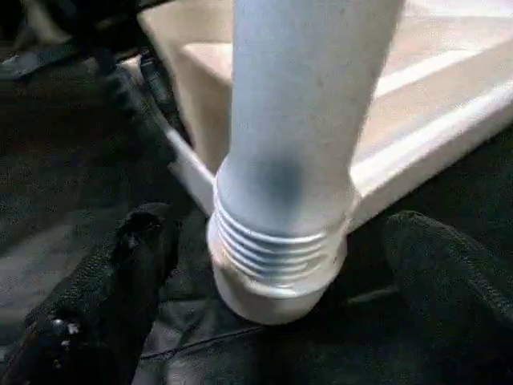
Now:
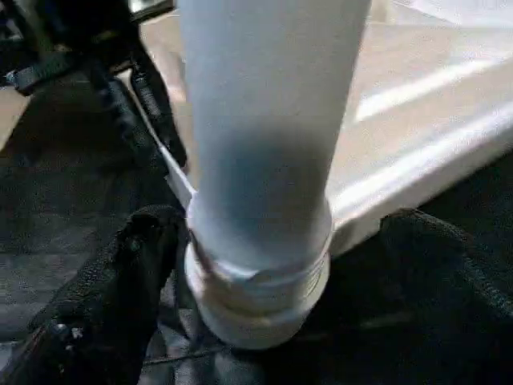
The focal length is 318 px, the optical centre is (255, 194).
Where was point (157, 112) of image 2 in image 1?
[165, 97]
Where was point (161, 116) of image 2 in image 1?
[169, 100]
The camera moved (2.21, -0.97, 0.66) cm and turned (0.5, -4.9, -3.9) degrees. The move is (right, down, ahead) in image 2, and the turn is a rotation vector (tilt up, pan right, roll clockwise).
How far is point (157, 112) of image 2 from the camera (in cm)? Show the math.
In image 1: (165, 97)
Lens distortion: small
With the camera's turn undone = (165, 97) rotated by (-0.5, 4.9, 3.9) degrees = (200, 97)
Shift in x = 200 - 157 = 43 px
Pixels from centre = 200 - 255 = -55 px
Depth = (focal length * move right - pixels from centre * move ahead) / shift = (318 * 2.21 - (-55) * 0.66) / 43 = (702.78 - (-36.3)) / 43 = 739.08 / 43 = 17.2 cm
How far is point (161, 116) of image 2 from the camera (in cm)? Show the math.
In image 1: (169, 100)
Lens distortion: small
With the camera's turn undone = (169, 100) rotated by (-0.5, 4.9, 3.9) degrees = (204, 100)
Shift in x = 204 - 161 = 43 px
Pixels from centre = 204 - 255 = -51 px
Depth = (focal length * move right - pixels from centre * move ahead) / shift = (318 * 2.21 - (-51) * 0.66) / 43 = (702.78 - (-33.66)) / 43 = 736.44 / 43 = 17.1 cm
